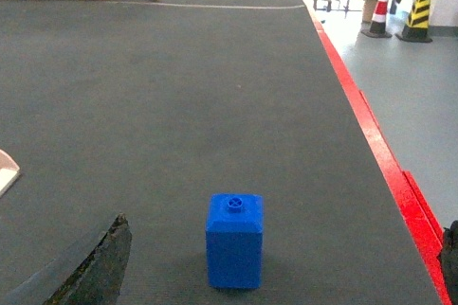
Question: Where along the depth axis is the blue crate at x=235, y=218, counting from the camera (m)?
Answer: 0.31 m.

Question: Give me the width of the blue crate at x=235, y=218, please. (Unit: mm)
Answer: 45 mm.

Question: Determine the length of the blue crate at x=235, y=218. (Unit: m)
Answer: 0.08 m.

